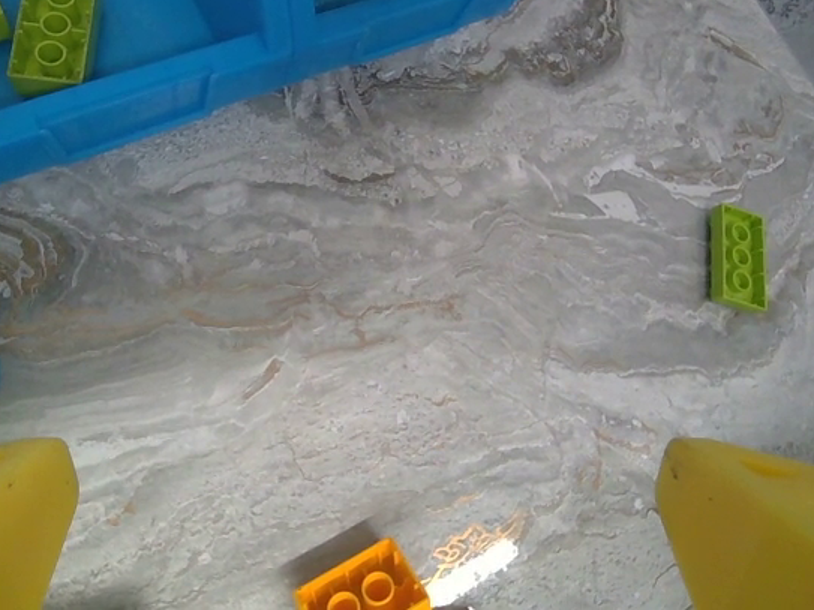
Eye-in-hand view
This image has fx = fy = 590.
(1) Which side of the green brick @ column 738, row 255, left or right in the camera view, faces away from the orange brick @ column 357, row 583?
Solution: right
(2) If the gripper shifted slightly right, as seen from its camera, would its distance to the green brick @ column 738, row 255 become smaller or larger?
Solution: smaller
